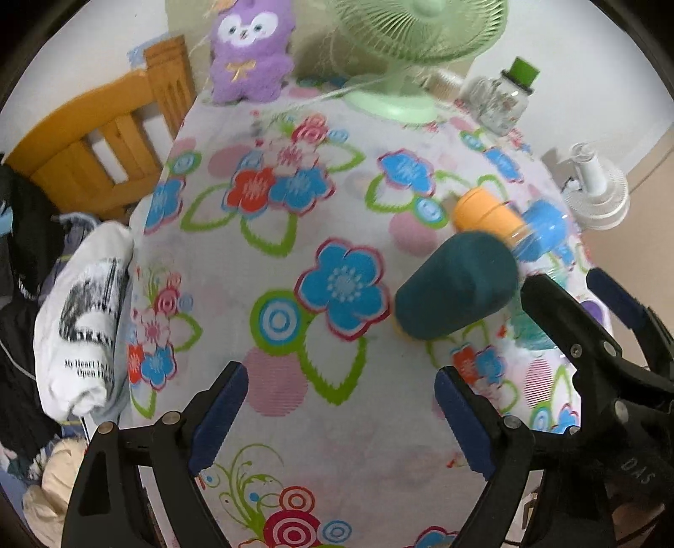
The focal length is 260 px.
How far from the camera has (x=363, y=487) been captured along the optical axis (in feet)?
0.580

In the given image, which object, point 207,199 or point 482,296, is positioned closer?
point 482,296

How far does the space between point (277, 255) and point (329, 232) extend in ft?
0.184

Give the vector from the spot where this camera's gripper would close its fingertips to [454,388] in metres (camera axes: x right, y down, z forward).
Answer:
(0.046, 0.003, -0.040)

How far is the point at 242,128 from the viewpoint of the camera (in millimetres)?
298

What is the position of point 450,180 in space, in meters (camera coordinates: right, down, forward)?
(0.151, -0.154, 0.305)

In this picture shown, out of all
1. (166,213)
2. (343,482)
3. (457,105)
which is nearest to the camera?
(343,482)

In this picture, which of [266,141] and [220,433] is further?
[266,141]

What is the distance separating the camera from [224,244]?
23.5 centimetres

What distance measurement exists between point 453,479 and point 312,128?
1.491ft

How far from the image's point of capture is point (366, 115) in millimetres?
335

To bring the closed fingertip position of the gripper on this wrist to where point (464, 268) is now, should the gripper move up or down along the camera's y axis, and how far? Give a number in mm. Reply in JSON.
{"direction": "up", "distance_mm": 49}

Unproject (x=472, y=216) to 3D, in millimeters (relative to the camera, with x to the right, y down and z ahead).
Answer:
(140, -82, 238)

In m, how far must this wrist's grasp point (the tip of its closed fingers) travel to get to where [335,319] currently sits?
0.095

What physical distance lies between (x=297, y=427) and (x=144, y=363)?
6.11 inches

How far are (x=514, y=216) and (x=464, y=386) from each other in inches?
8.39

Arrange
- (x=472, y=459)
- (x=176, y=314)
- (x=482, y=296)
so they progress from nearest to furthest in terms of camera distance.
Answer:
(x=472, y=459) < (x=482, y=296) < (x=176, y=314)

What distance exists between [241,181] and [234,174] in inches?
0.69

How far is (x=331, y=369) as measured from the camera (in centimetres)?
21.0

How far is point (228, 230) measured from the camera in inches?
9.49

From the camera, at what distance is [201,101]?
12.56 inches

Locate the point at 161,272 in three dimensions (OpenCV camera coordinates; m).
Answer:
(-0.179, -0.021, 0.217)

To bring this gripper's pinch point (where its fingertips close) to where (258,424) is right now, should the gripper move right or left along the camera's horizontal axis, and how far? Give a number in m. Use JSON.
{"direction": "left", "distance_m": 0.066}

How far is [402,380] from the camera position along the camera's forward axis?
21.3 cm

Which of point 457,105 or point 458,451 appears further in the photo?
point 457,105

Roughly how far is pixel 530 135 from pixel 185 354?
95.8 cm

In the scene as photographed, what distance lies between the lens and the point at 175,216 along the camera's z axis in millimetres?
240
